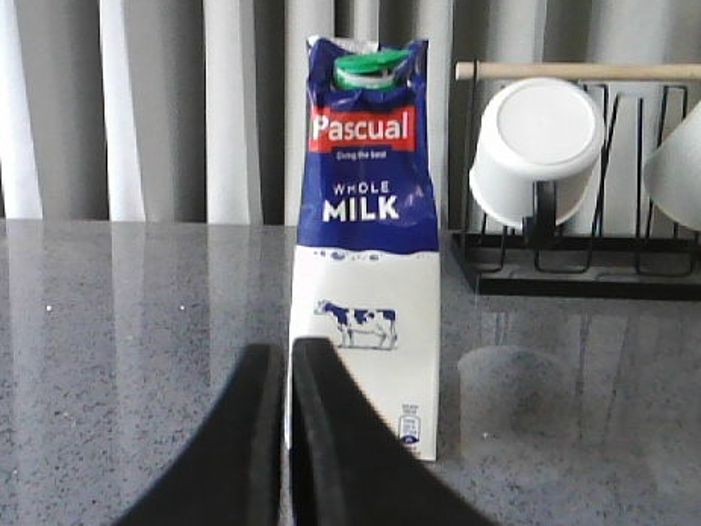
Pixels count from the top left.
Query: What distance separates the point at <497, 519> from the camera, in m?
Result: ~0.343 m
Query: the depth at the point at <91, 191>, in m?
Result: ~0.820 m
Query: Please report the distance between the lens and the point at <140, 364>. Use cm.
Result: ~47.5 cm
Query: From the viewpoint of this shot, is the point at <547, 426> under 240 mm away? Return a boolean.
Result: false
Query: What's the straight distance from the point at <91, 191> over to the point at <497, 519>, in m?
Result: ~0.625 m
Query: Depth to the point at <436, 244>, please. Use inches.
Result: ~13.7 in
